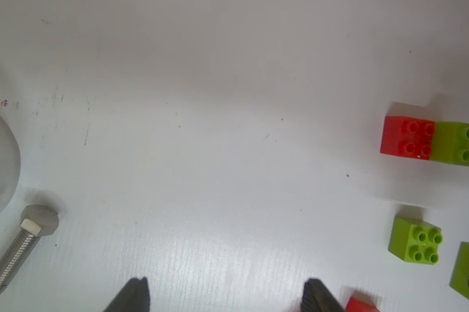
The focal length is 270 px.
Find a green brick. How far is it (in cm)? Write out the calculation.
Location: (416, 238)
Edges: (411, 262), (420, 220)
Apparent size = sqrt((420 - 411)^2 + (262 - 220)^2) = 43 px
Physical size ≈ 3.5 cm
Depth = focal length * physical size / apparent size = 270 * 3.5 / 43 = 22.0 cm
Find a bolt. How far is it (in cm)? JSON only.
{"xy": [39, 217], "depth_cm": 18.9}
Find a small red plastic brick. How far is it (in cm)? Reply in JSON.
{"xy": [408, 134], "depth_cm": 23.3}
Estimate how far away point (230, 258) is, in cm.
23.0
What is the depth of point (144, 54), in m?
0.208
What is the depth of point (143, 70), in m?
0.209
